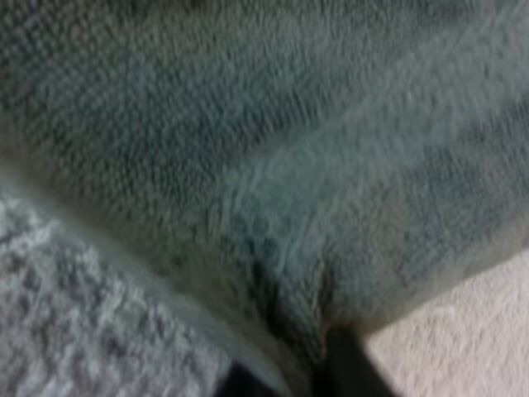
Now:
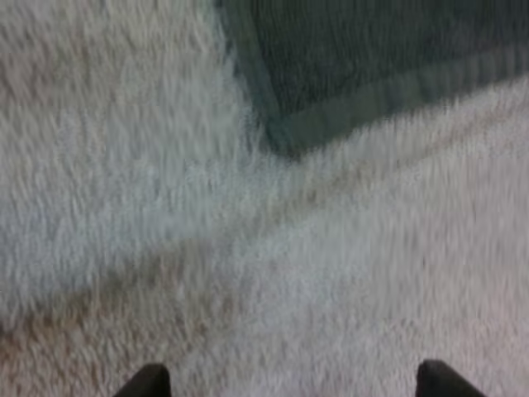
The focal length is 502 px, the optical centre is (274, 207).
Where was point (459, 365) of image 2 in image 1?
out of view
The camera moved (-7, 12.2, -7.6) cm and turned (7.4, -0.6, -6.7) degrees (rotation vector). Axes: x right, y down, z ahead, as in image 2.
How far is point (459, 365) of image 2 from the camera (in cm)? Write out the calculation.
Match in image 1: out of view, so can't triangulate
Depth by eye ≈ 22.6 cm
